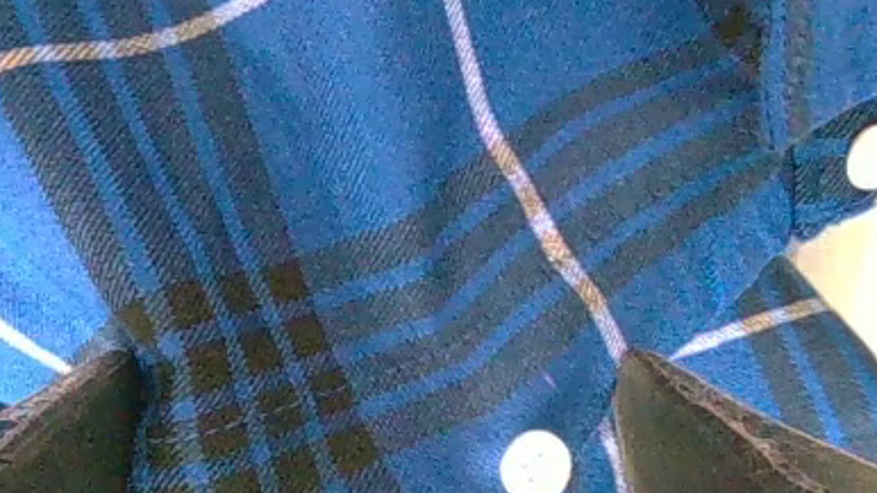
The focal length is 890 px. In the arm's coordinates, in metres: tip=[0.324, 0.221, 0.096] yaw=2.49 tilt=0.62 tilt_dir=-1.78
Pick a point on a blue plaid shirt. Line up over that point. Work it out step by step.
Blue plaid shirt: at (371, 73)
Where the gripper would land: (375, 365)
Error right in the picture ≈ -0.004 m
Error up in the picture ≈ 0.047 m
Picture right, in the arm's axes = (cos(yaw), sin(yaw)) = (cos(2.49), sin(2.49)) = (-0.795, 0.606)
Picture up, in the arm's axes = (-sin(yaw), cos(yaw)) = (-0.606, -0.795)
Move = error right × picture right + error up × picture up = -0.004 × (-0.795, 0.606) + 0.047 × (-0.606, -0.795) = (-0.025, -0.040) m
Target = tip + move = (0.324, 0.221) + (-0.025, -0.040) = (0.299, 0.181) m
Length of the move = √((-0.025)² + (-0.040)²) = 0.047 m
Lined up already (within 0.02 m)? 0.047 ≥ 0.02, so no
